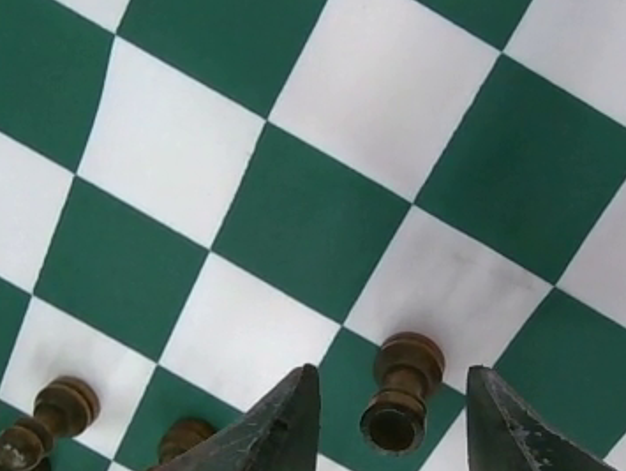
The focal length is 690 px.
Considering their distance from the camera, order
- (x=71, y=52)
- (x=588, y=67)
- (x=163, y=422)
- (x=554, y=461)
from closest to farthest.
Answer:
(x=554, y=461), (x=588, y=67), (x=71, y=52), (x=163, y=422)

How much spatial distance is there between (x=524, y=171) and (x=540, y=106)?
0.046 feet

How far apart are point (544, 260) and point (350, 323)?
4.9 centimetres

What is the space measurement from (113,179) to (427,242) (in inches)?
3.03

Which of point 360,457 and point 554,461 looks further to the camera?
point 360,457

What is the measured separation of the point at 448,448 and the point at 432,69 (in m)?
0.094

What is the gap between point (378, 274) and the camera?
163 mm

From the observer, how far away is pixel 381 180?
156mm

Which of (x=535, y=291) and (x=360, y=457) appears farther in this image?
(x=360, y=457)

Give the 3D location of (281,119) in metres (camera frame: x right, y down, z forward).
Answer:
(-0.006, -0.026, 0.158)

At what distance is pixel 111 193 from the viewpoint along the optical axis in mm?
176

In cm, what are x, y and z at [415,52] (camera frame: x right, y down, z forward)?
(2.2, -3.8, 14.7)

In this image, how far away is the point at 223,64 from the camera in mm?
158

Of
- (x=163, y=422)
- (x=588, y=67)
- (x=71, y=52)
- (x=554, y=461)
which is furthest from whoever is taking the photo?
(x=163, y=422)

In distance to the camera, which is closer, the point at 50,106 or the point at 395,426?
the point at 395,426

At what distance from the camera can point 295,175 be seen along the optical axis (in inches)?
6.35

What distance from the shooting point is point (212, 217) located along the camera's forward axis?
0.171 meters

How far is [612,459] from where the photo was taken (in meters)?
0.161

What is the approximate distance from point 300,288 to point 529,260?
55 millimetres

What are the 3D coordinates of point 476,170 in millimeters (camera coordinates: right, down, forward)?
(36, -14, 150)

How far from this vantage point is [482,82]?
0.473 feet

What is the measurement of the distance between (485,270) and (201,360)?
0.078m

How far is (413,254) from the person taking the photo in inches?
6.27
